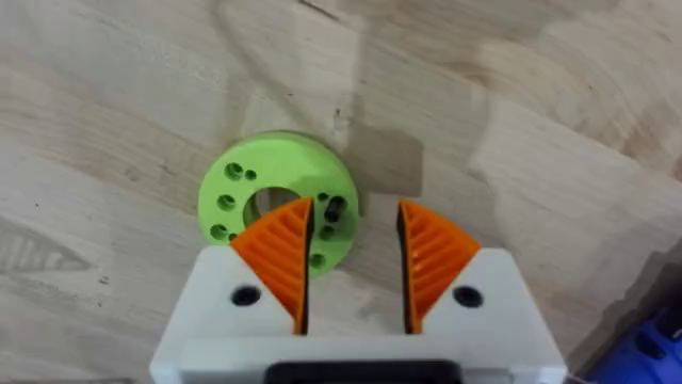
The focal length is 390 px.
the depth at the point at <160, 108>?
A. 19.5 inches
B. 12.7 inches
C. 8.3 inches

C. 8.3 inches

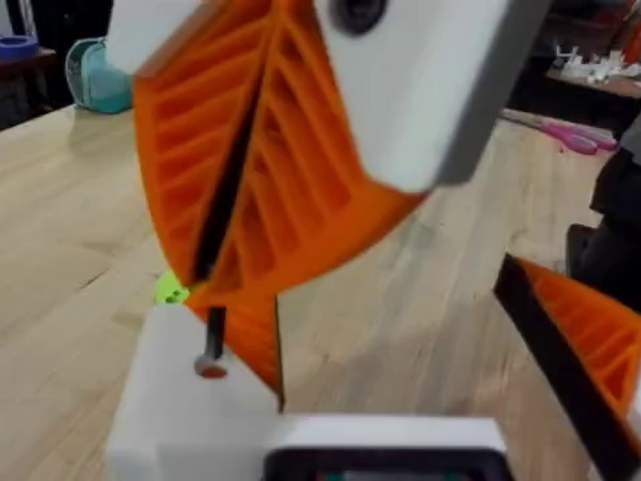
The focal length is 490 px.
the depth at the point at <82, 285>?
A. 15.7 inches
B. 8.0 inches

A. 15.7 inches

